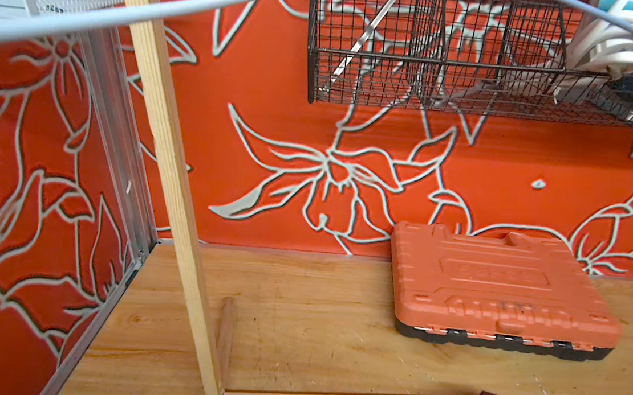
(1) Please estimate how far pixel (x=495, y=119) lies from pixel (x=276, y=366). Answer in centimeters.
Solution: 42.9 cm
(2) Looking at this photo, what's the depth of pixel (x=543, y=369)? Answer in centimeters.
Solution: 45.4 cm
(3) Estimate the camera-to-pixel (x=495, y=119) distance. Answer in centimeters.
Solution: 54.6 cm
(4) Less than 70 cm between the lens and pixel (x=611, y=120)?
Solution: Yes
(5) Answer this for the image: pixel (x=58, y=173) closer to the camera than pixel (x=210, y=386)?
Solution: No
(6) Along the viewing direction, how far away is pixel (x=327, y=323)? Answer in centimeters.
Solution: 50.3 cm
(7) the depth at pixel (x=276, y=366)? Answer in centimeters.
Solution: 44.0 cm
